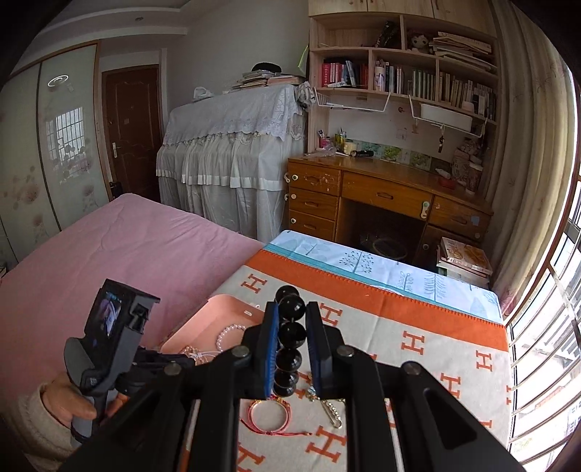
Which object has the greater depth, point column 354, row 253 or point column 465, row 162? Of point column 354, row 253 and point column 465, row 162, the one with the larger depth is point column 465, row 162.
At what distance from the camera does point column 208, row 166 appear? The range from the camera to point column 208, row 166 is 146.9cm.
Assess if point column 287, row 295 is at a larger distance from the camera than point column 402, row 249. nope
Point column 348, row 154 and point column 114, row 349: which is further from the camera? Of point column 348, row 154 and point column 114, row 349, the one sitting further away is point column 348, row 154.
Judging from the image, how far is point column 354, row 253 from point column 348, row 154? From point column 354, row 253 to point column 348, row 154 it is 106.6cm.
How far does point column 208, row 166 sit from point column 114, row 349? The direct distance between point column 114, row 349 and point column 208, row 166 works out to 157.0cm.
Find the real distance, not the image one, between point column 465, row 162 and point column 402, row 249. The 3D distance between point column 465, row 162 and point column 402, row 249 comes to 73.3cm.
